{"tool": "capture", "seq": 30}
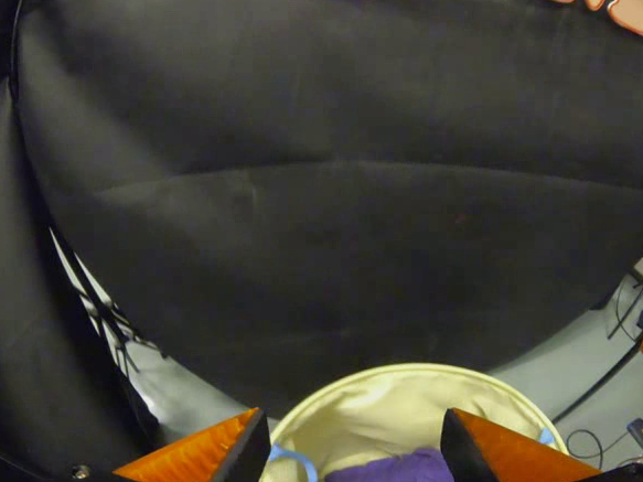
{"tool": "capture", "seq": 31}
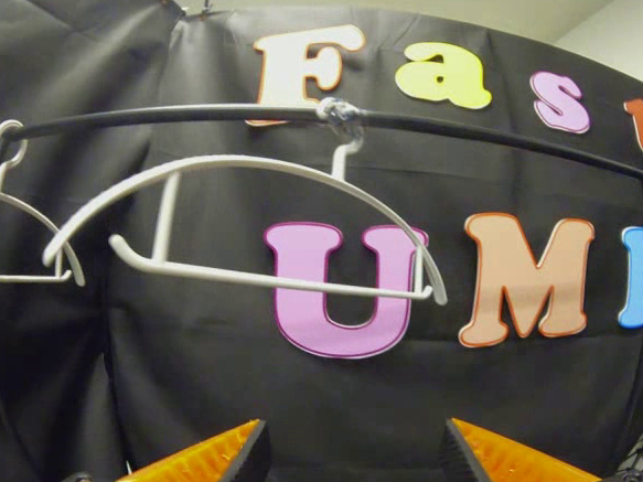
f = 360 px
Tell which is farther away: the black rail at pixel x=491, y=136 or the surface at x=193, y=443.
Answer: the surface at x=193, y=443
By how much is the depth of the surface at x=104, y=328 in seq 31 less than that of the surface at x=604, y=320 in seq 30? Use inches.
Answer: 12.0 in
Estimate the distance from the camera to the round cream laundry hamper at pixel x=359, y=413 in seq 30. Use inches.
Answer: 16.3 in
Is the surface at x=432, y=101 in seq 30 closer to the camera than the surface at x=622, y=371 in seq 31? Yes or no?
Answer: yes
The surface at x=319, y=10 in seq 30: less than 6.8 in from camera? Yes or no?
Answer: no
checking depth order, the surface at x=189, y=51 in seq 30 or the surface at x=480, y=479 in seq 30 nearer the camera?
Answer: the surface at x=480, y=479 in seq 30
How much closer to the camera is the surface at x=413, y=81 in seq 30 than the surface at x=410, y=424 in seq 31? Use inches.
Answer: 7.4 in
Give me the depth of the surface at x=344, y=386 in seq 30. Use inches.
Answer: 15.9 in
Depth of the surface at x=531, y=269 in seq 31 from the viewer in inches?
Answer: 23.8 in
